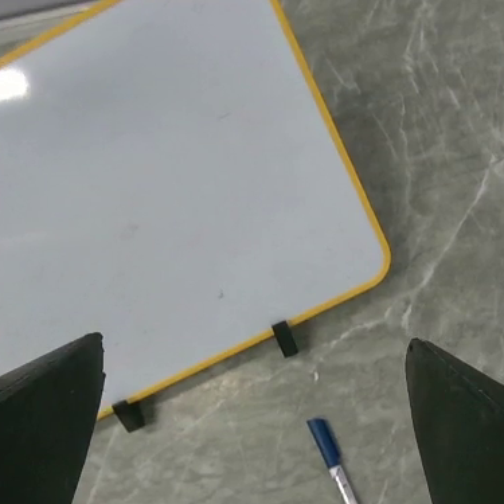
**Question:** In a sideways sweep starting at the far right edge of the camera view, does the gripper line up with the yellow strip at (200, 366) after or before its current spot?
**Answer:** After.

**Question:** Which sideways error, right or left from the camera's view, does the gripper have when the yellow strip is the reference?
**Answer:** Right.

